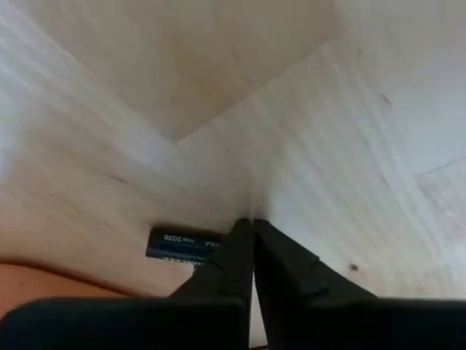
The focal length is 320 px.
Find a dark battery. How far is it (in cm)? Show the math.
Position in the image: (184, 244)
Edge pixels: (182, 261), (188, 228)
Apparent size = √((188 - 182)² + (261 - 228)²) = 34 px
Real size ≈ 1.1 cm
Depth = focal length · real size / apparent size = 320 · 1.1 / 34 = 10.4 cm
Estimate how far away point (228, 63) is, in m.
0.06
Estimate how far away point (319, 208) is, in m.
0.10
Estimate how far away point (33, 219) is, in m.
0.10
